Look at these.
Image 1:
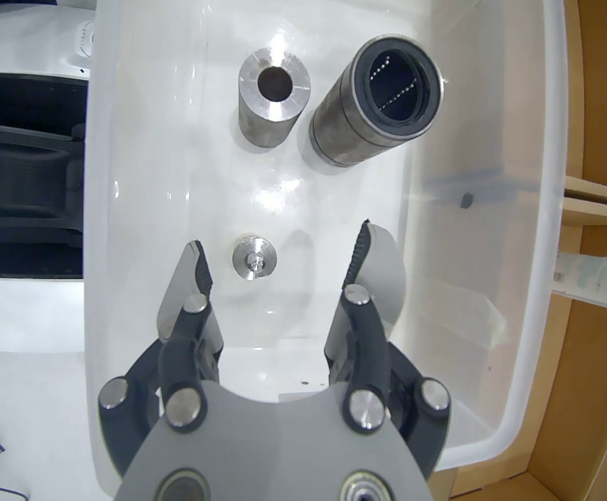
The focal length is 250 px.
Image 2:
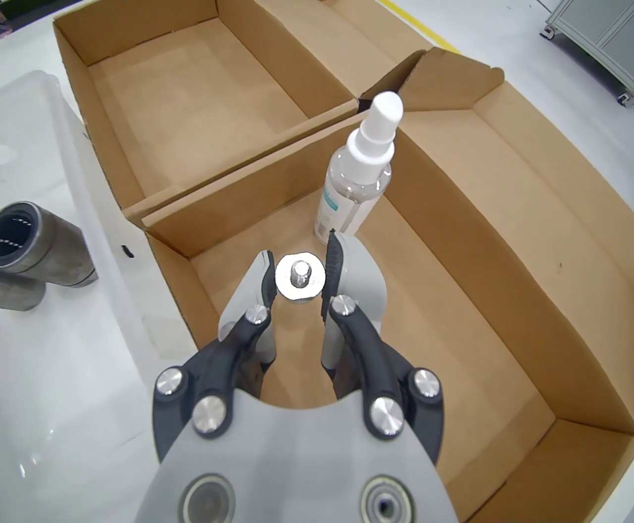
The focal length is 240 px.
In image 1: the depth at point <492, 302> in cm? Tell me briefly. 13.8 cm.
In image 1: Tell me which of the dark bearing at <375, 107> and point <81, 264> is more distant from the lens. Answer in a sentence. Point <81, 264> is the more distant one.
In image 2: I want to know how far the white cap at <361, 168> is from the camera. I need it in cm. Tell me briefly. About 12.8 cm from the camera.
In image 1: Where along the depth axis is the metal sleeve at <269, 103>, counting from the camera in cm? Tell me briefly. About 12.0 cm.
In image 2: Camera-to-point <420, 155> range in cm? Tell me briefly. Maybe 19.3 cm.
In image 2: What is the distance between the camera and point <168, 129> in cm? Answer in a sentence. It's about 26.7 cm away.
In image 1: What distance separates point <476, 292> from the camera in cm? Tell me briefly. Roughly 14.8 cm.
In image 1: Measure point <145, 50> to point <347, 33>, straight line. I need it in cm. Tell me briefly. Just about 14.7 cm.
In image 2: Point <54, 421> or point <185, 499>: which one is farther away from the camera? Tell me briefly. Point <54, 421>, I'd say.
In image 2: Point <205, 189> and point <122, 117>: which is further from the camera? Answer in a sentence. Point <122, 117> is further away.
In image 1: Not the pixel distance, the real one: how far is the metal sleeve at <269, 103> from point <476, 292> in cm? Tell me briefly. About 15.9 cm apart.
